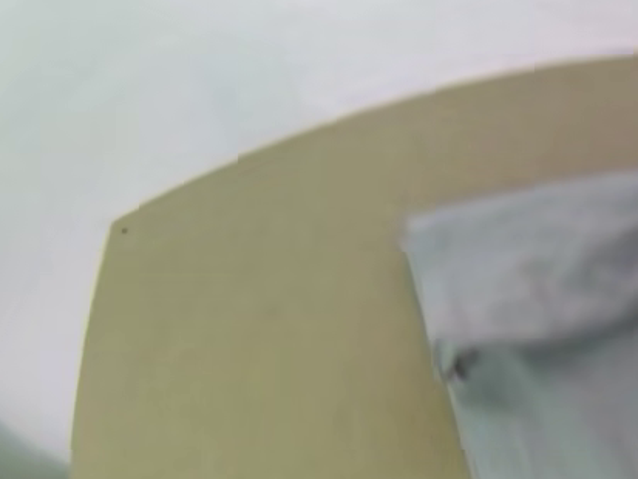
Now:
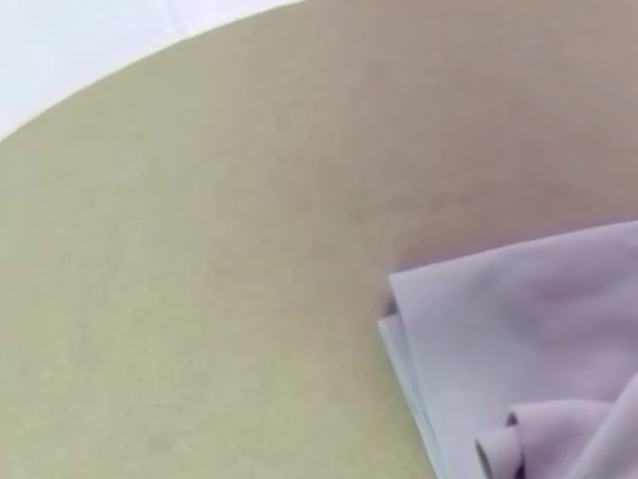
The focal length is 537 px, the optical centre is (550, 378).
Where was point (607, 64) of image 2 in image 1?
[563, 119]
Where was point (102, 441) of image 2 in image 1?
[244, 310]
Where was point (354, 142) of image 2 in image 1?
[407, 172]
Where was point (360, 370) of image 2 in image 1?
[394, 269]
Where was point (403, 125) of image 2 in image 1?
[435, 163]
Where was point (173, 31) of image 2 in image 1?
[307, 125]
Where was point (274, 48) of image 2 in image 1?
[366, 131]
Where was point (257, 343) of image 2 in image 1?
[342, 261]
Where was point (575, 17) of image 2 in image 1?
[546, 97]
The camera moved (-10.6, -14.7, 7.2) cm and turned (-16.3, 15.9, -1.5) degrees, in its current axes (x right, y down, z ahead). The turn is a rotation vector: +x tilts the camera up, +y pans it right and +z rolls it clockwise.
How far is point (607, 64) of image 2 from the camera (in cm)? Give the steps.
Same point in image 1: (563, 119)
Lens distortion: too large to triangulate
Depth: about 22.6 cm
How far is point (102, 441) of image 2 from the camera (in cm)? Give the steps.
Same point in image 1: (244, 310)
Lens distortion: too large to triangulate
Depth: about 14.1 cm
